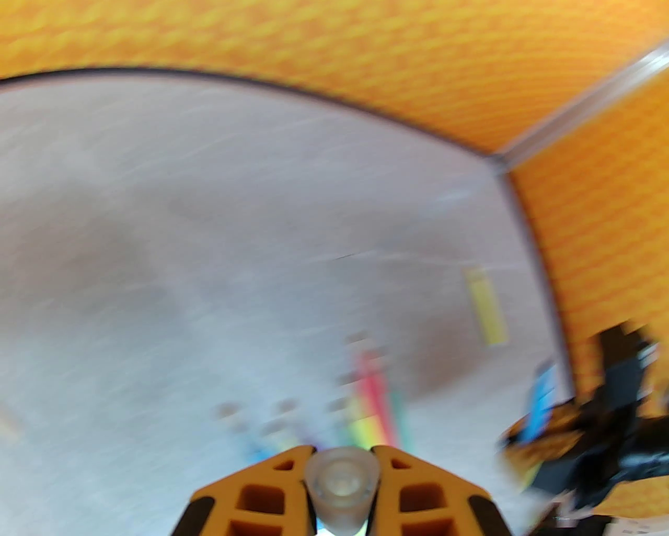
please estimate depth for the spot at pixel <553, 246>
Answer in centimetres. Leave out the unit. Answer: 66.5
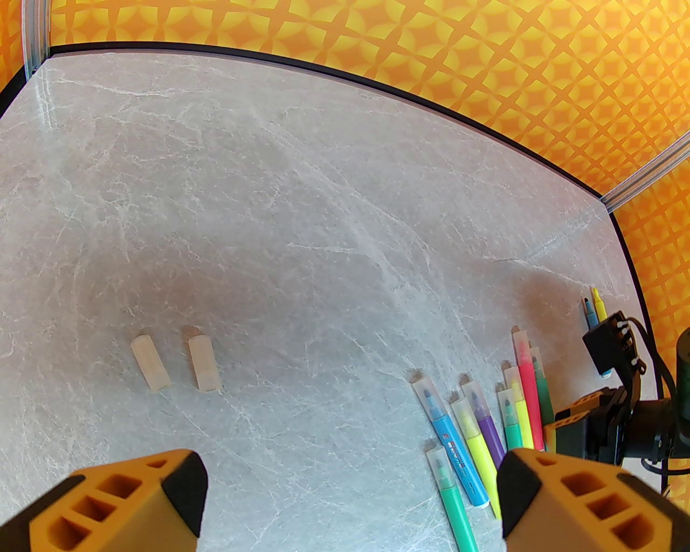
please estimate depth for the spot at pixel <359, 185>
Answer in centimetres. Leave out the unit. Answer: 34.5
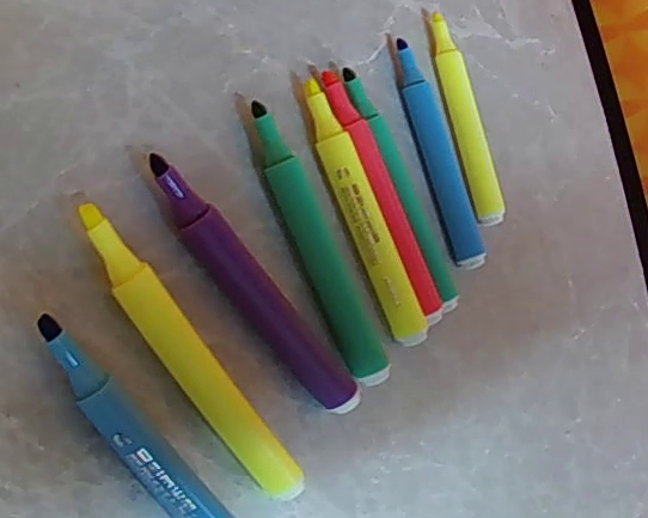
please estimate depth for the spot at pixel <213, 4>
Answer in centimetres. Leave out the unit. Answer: 31.2
